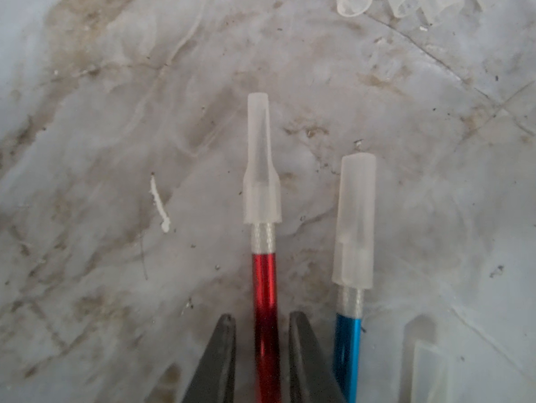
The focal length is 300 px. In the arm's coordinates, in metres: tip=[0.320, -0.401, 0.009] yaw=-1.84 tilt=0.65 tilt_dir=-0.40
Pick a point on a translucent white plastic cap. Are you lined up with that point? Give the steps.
Translucent white plastic cap: at (357, 203)
Where the gripper would land if lowered vertically: (258, 331)
Gap right in the image ≈ 0.035 m
Gap up in the image ≈ 0.037 m
Image right, in the arm's axes = (cos(yaw), sin(yaw)) = (cos(-1.84), sin(-1.84)) = (-0.266, -0.964)
Image up, in the arm's axes = (-sin(yaw), cos(yaw)) = (0.964, -0.266)
Move = gap right × image right + gap up × image up = 0.035 × (-0.266, -0.964) + 0.037 × (0.964, -0.266) = (0.026, -0.044) m
New position = tip + move = (0.320, -0.401) + (0.026, -0.044) = (0.346, -0.445) m
Distance to move = √(0.026² + (-0.044)²) = 0.051 m
Lined up (within 0.02 m)? 0.051 ≥ 0.02, so no
